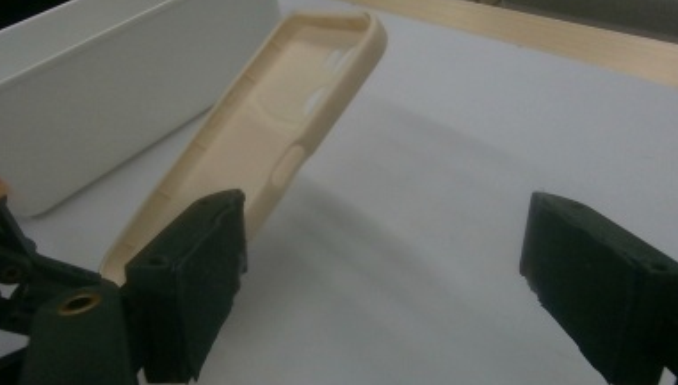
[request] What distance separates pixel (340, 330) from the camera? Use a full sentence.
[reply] Pixel (340, 330) sits 20.0 cm from the camera.
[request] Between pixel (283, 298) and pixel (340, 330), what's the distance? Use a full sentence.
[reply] Going straight from pixel (283, 298) to pixel (340, 330) covers 3.8 cm.
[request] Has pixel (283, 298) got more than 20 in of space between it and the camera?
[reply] no
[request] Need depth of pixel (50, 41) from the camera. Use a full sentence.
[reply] Along the camera's viewing axis, pixel (50, 41) is 32.0 cm out.
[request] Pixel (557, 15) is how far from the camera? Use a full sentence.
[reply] The depth of pixel (557, 15) is 162.9 cm.
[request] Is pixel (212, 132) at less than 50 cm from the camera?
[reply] yes
